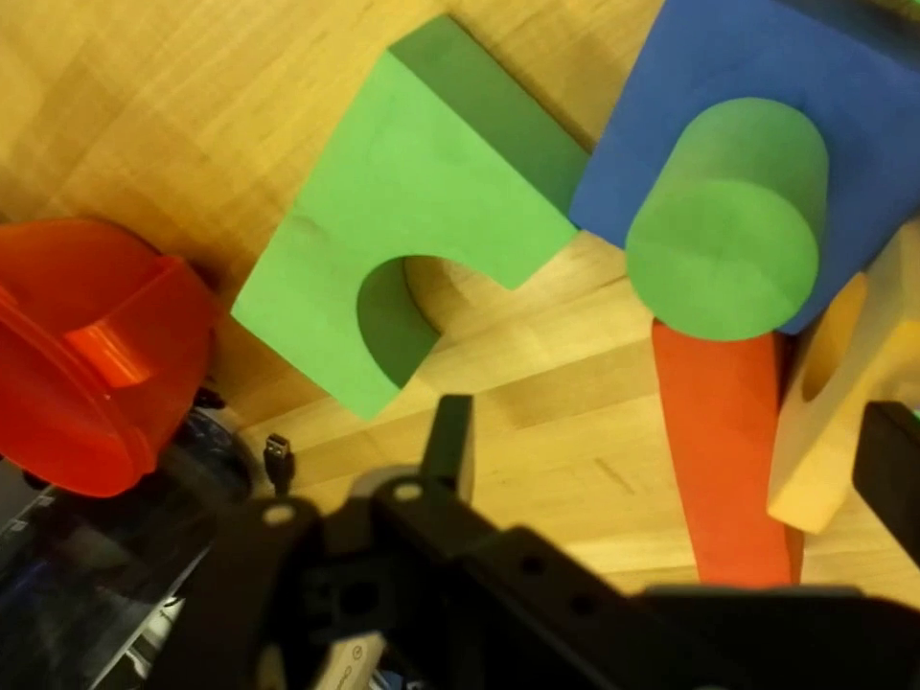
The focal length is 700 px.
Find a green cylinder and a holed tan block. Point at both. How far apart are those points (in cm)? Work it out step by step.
Green cylinder: at (726, 259), depth ≈ 14.0 cm
Holed tan block: at (837, 421), depth ≈ 16.8 cm
Gap across the image ≈ 4.9 cm
Depth gap = 16.8 - 14.0 = 2.8 cm
Total distance = √(gap across the image² + depth gap²) = √(4.9² + 2.8²) = 5.6 cm
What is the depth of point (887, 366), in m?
0.151
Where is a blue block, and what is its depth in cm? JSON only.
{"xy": [884, 125], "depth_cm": 15.6}
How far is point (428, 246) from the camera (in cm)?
23.1
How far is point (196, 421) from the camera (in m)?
0.422
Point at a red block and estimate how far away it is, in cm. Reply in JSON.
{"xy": [726, 470], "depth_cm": 24.6}
